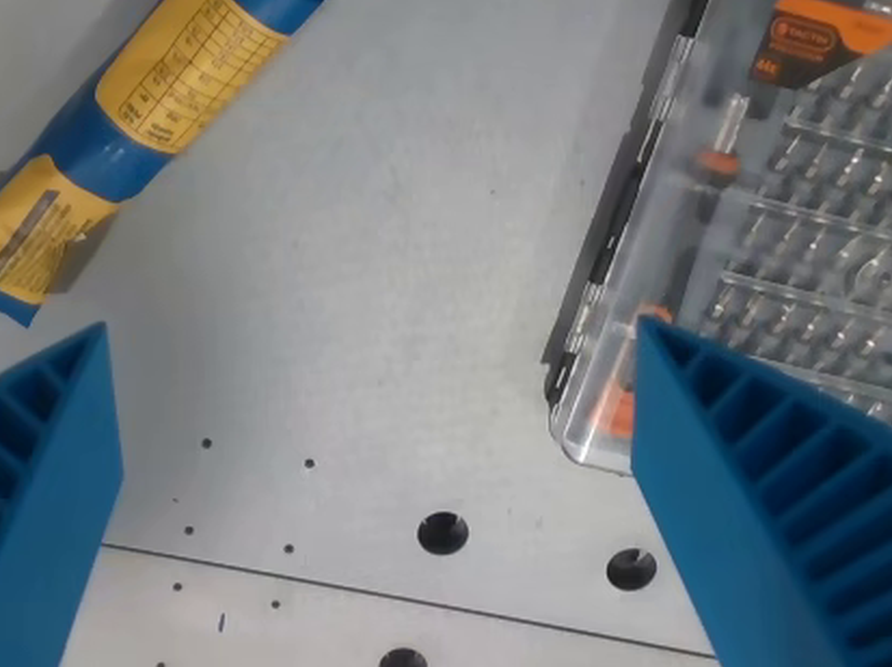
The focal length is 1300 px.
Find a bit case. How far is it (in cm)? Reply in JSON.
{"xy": [843, 197], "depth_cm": 40.1}
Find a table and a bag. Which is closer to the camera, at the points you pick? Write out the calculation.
Table: at (400, 197), depth ≈ 41.5 cm
Bag: at (137, 117), depth ≈ 36.5 cm
Depths: 36.5 < 41.5
Answer: bag
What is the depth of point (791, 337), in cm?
42.3
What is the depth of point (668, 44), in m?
0.394
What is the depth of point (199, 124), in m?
0.373
